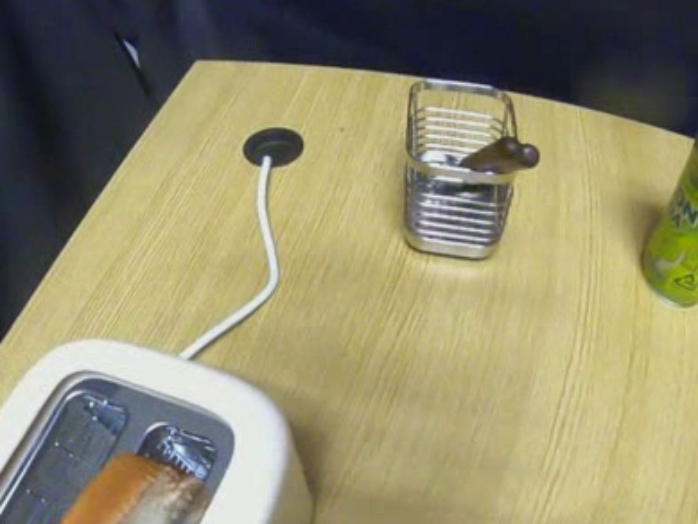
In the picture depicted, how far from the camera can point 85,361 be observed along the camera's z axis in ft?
0.703

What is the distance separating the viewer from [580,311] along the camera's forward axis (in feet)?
1.358

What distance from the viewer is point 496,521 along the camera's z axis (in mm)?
326

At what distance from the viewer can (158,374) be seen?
0.696ft

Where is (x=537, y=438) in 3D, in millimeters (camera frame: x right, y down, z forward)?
(132, 120, 358)

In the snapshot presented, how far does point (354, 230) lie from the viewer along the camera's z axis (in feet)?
1.553

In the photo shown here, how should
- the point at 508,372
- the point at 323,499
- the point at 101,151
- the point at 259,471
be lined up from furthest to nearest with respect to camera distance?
1. the point at 101,151
2. the point at 508,372
3. the point at 323,499
4. the point at 259,471

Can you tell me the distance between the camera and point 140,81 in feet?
2.837

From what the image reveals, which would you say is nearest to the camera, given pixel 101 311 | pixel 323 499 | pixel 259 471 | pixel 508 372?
pixel 259 471

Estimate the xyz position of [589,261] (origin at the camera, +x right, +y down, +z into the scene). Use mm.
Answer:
(195, -7, 440)

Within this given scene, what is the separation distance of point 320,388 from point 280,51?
0.655m

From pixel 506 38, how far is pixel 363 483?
566 millimetres

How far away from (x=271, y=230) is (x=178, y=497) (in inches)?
13.21

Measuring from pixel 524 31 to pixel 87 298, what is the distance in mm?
577

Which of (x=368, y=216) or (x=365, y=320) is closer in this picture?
(x=365, y=320)

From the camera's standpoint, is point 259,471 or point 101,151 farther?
point 101,151

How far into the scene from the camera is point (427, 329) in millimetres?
414

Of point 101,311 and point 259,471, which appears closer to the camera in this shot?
point 259,471

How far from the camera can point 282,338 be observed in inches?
16.36

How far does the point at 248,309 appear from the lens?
0.428 metres

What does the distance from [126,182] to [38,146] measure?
1.125ft

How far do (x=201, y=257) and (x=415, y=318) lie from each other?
0.593 ft

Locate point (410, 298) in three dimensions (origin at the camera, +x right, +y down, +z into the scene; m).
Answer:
(0.045, 0.029, 0.430)
